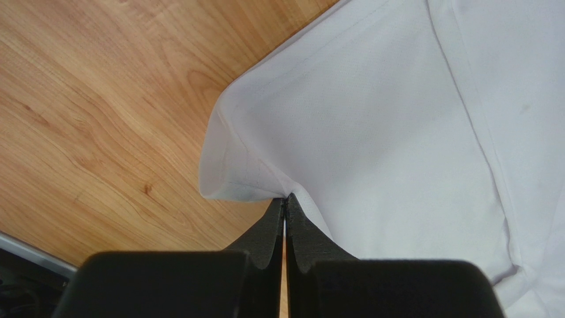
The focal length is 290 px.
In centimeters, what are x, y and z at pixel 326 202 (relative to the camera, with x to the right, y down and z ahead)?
(3.3, 3.4, 23.4)

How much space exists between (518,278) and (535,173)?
0.149m

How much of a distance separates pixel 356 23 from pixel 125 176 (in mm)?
172

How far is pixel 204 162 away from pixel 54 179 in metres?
0.091

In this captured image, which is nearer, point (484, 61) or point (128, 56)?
point (128, 56)

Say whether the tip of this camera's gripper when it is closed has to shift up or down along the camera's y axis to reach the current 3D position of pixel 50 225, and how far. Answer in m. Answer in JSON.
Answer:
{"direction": "down", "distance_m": 0.024}

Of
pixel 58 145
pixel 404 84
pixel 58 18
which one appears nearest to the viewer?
pixel 58 18

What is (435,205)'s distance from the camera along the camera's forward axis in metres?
0.260

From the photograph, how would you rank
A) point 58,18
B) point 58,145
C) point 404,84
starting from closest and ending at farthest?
point 58,18 < point 58,145 < point 404,84

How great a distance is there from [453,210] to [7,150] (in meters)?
0.339

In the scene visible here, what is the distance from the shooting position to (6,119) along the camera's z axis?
154mm

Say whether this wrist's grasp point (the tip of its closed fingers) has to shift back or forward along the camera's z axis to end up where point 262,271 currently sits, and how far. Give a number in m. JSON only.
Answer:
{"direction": "back", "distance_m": 0.108}

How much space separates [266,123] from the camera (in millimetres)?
188

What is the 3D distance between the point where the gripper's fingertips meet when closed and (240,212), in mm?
80

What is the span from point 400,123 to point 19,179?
0.250 meters

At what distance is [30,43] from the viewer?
139 mm

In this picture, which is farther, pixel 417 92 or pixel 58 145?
pixel 417 92

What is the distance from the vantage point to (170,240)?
21.8 centimetres

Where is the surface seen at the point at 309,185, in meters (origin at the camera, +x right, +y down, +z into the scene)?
(0.018, 0.018, 0.221)

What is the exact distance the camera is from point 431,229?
0.905ft

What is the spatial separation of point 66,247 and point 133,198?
0.212 ft

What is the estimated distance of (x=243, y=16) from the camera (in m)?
0.153

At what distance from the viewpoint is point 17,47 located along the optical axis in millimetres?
139

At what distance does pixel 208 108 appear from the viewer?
0.569ft

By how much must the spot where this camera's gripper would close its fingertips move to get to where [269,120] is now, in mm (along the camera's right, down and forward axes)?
(-10, -46, 38)

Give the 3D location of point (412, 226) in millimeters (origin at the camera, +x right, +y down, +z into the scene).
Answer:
(119, 61, 269)
